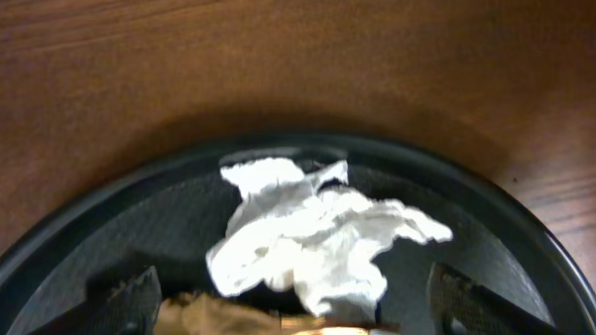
Depth reading at the surface at (437, 253)?
181 mm.
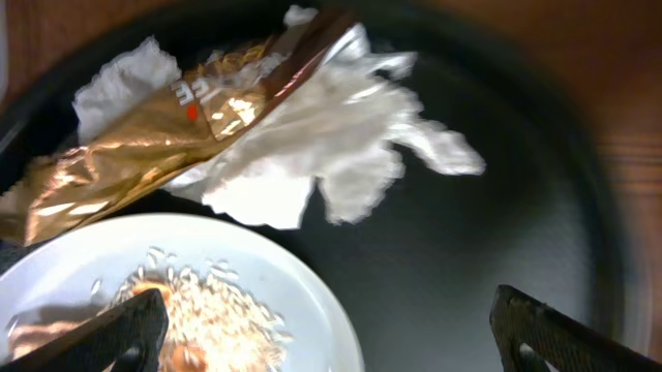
Depth reading at the surface at (182, 49)?
168 mm.
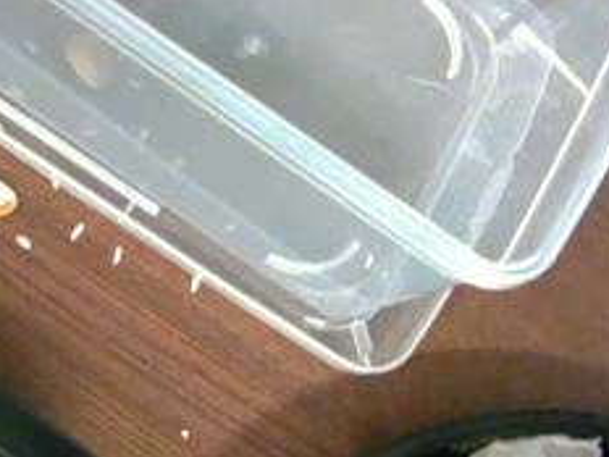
Depth reading at the surface at (526, 326)?
371 mm.
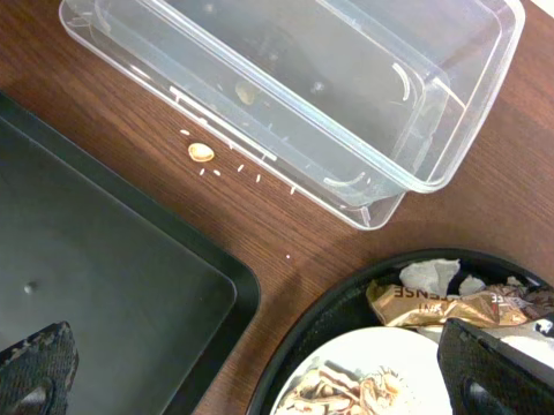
Depth reading at the surface at (217, 278)?
286 mm.
